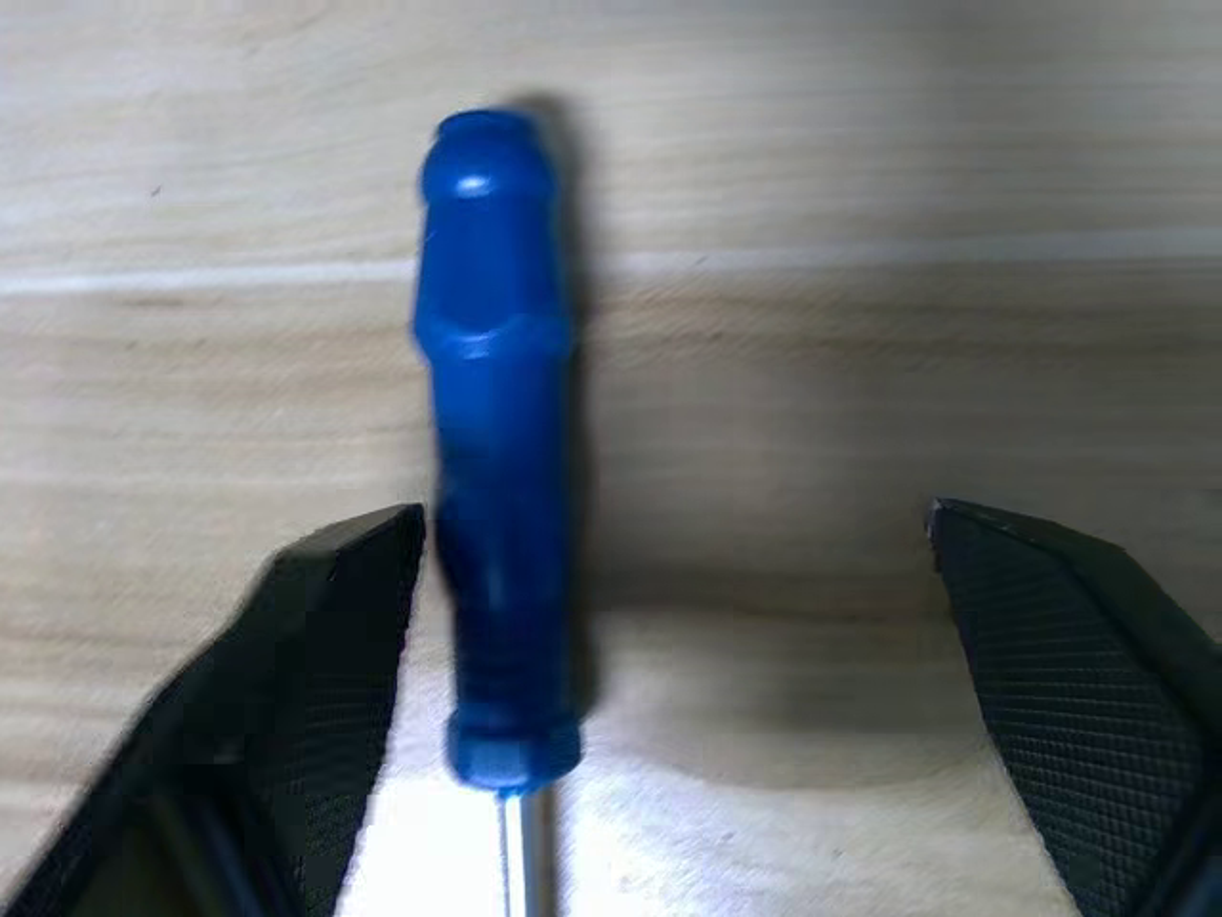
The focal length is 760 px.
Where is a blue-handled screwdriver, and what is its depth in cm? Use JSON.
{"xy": [499, 440], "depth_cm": 9.7}
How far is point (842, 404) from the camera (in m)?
0.106
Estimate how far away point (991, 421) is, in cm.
10.4
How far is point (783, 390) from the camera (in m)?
0.108
